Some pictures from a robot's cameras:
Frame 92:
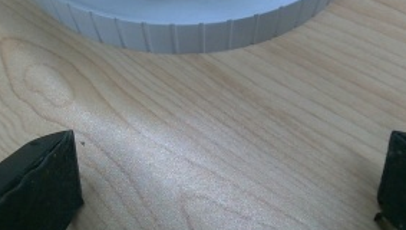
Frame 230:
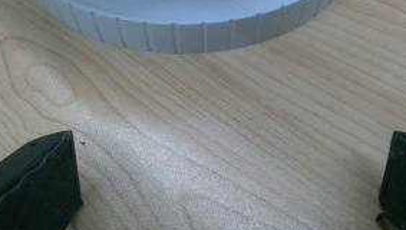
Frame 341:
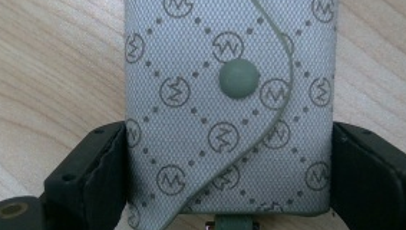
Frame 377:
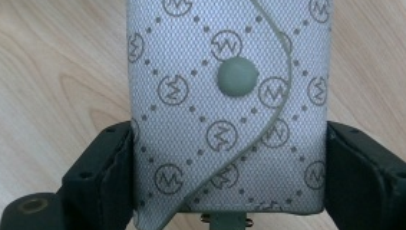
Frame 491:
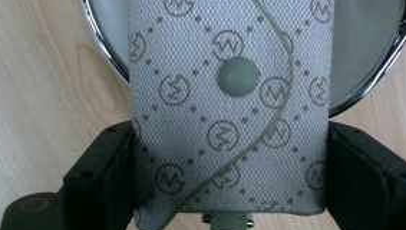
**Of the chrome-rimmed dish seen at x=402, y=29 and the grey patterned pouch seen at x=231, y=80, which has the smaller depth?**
grey patterned pouch

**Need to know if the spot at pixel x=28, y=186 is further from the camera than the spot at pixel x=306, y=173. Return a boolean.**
true

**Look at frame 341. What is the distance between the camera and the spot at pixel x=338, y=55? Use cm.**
10.8

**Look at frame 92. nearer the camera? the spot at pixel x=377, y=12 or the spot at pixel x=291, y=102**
spot at pixel x=291, y=102

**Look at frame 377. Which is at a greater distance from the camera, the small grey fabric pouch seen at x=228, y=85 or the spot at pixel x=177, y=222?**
spot at pixel x=177, y=222

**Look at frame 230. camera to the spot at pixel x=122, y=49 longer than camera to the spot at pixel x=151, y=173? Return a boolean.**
true

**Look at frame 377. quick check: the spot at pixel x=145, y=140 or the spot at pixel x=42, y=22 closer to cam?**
spot at pixel x=145, y=140

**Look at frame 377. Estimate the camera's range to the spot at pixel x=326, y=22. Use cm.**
8.4

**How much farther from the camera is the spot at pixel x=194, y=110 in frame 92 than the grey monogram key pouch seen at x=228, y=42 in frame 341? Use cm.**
3.6

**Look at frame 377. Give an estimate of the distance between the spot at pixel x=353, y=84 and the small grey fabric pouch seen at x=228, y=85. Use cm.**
16.3

